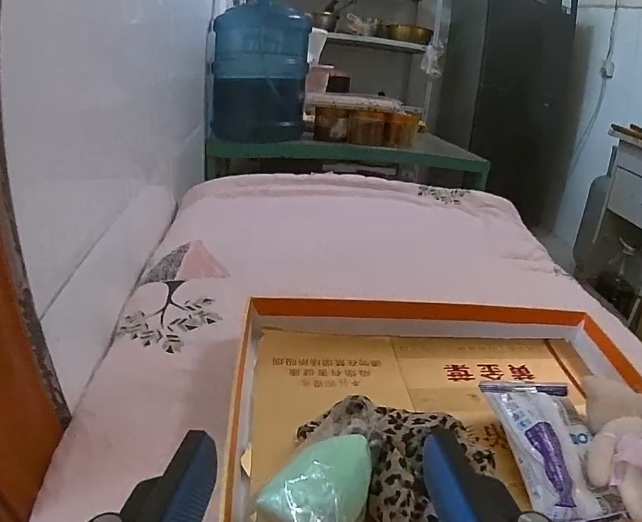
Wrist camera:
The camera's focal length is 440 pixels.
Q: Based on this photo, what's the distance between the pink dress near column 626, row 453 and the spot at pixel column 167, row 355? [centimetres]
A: The estimated distance from the spot at pixel column 167, row 355 to the pink dress near column 626, row 453 is 31.2cm.
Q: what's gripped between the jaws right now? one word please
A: nothing
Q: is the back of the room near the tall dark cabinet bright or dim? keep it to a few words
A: fairly dim
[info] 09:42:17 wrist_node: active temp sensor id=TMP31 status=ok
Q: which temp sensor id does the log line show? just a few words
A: TMP31
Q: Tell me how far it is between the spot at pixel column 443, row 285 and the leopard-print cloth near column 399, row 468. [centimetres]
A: The distance of the spot at pixel column 443, row 285 from the leopard-print cloth near column 399, row 468 is about 28.5cm.
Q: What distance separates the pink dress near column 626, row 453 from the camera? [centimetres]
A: The distance between the camera and the pink dress near column 626, row 453 comes out to 18.4cm.
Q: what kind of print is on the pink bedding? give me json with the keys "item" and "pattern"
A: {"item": "pink bedding", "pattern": "leafy branches"}
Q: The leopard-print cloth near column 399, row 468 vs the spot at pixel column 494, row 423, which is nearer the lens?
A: For the leopard-print cloth near column 399, row 468 versus the spot at pixel column 494, row 423, closer to the camera is the leopard-print cloth near column 399, row 468.
